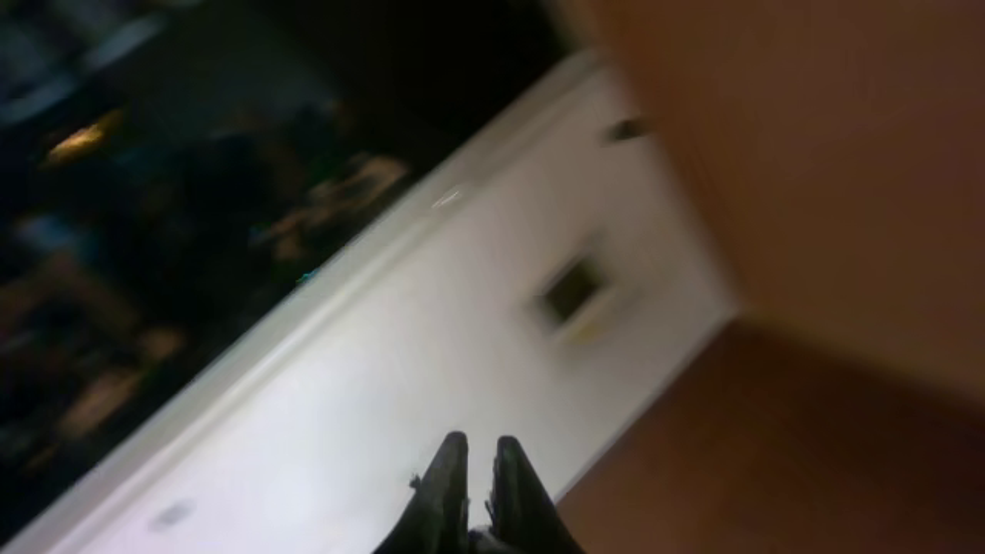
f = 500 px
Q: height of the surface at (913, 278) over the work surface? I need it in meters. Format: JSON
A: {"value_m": 0.135}
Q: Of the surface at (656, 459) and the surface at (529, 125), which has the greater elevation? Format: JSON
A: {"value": "surface at (529, 125)"}
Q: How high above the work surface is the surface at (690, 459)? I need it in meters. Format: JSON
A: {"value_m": 0.000}
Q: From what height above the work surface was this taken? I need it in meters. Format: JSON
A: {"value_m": 0.525}
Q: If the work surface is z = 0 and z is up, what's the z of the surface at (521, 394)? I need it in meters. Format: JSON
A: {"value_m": 0.160}
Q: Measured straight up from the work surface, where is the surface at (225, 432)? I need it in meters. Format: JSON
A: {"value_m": 0.355}
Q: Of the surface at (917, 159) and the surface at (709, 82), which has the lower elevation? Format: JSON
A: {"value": "surface at (917, 159)"}
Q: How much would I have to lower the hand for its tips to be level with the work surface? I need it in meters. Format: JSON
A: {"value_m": 0.457}
